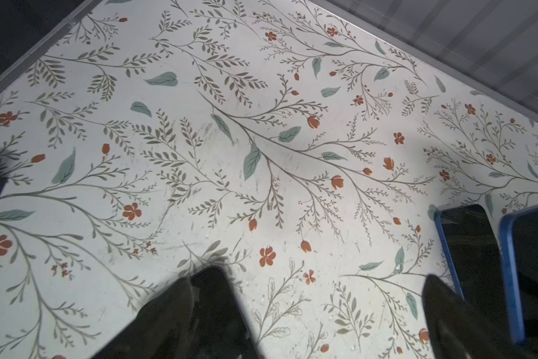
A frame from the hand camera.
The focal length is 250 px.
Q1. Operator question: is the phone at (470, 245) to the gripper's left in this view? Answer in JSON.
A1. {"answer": false}

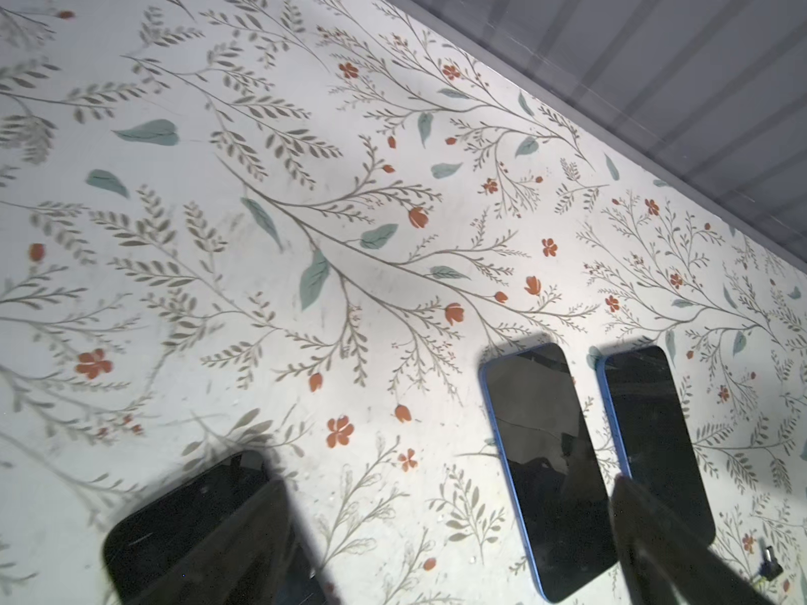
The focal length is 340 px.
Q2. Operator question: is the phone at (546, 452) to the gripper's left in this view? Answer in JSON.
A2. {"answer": false}

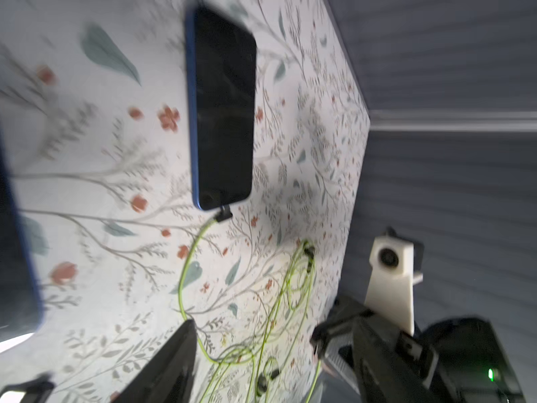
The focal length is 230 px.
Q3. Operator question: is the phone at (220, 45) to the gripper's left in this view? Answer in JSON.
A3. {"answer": true}

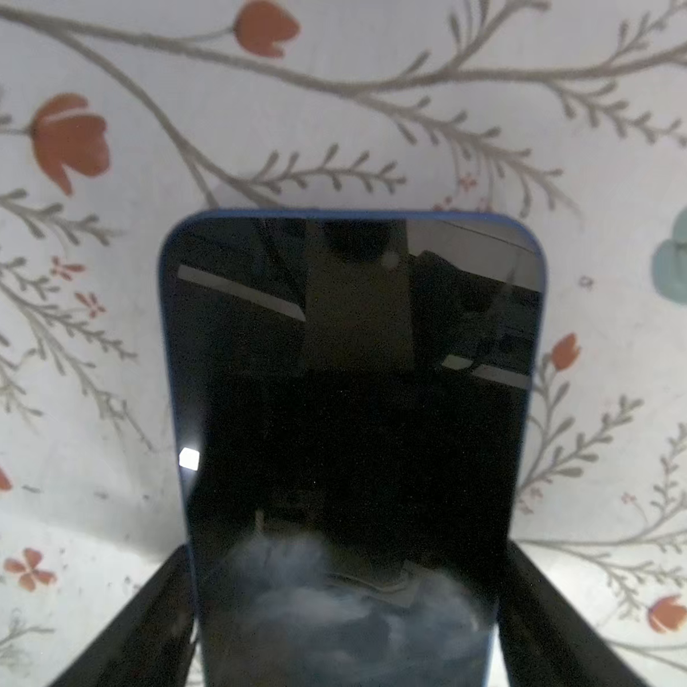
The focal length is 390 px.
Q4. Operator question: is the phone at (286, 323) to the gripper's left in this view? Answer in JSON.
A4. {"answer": true}

